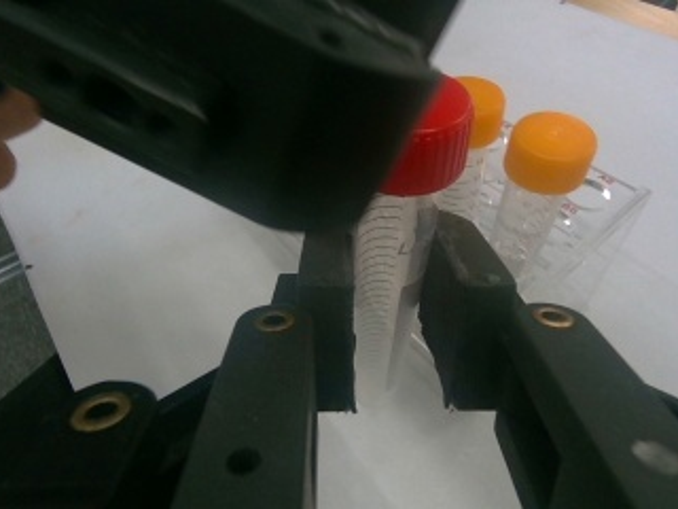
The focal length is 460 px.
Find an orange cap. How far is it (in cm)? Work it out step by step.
Position in the image: (551, 147)
Edge pixels: (508, 142), (590, 163)
Size in the image = √((590 - 508)² + (163 - 142)²) = 85 px
True size ≈ 2.0 cm
Distance = focal length × true size / size in the image = 460 × 2.0 / 85 = 10.8 cm
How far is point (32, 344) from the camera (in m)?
0.97
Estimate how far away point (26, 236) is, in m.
0.27
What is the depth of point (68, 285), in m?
0.25
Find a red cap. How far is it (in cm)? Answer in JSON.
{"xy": [452, 104], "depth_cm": 6.4}
